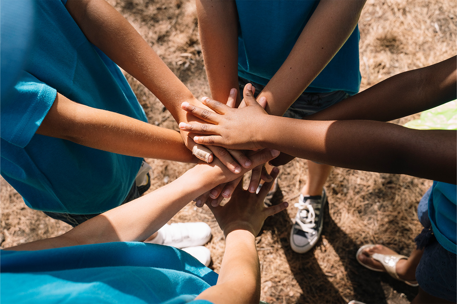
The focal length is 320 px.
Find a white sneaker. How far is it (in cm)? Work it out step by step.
Pixel: (183, 234)
Endpoints: (147, 241), (210, 232)
Apparent size = √((210 - 147)² + (241 - 232)²) = 64 px
Actual size ≈ 18.2 cm
Depth = focal length · actual size / apparent size = 320 · 18.2 / 64 = 91.0 cm
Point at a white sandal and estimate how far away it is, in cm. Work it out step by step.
Pixel: (385, 264)
Endpoints: (359, 248), (418, 284)
Apparent size = √((418 - 359)² + (284 - 248)²) = 69 px
Actual size ≈ 18.3 cm
Depth = focal length · actual size / apparent size = 320 · 18.3 / 69 = 84.9 cm
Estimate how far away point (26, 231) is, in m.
0.972
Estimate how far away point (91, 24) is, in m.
0.537
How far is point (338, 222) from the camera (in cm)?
94.7
